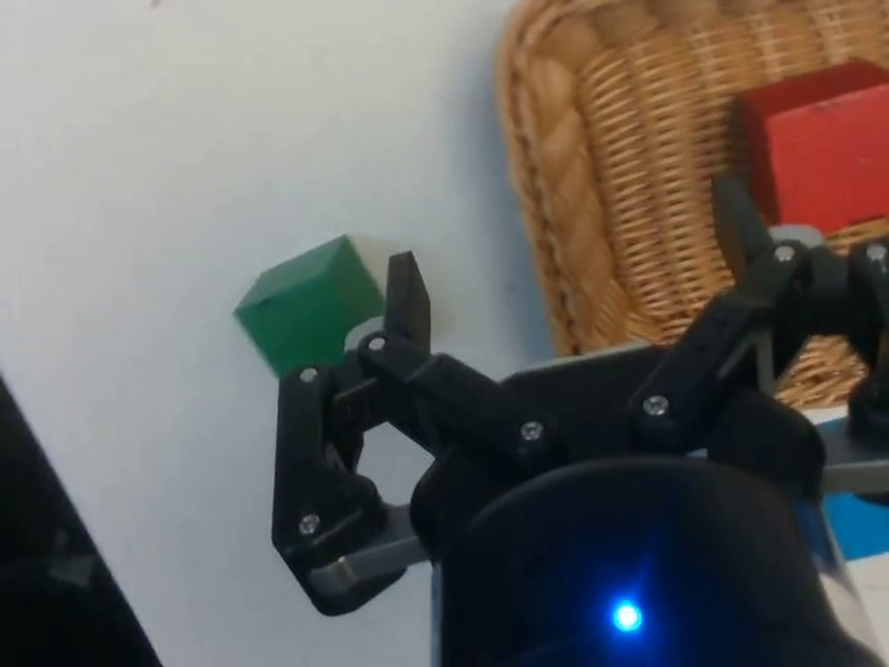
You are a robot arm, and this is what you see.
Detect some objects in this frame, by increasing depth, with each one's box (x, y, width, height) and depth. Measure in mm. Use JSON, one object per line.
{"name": "red block", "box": [742, 61, 147, 172], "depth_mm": 309}
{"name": "wicker basket", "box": [497, 0, 392, 407], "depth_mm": 362}
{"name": "green cube", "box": [235, 236, 148, 142], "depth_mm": 380}

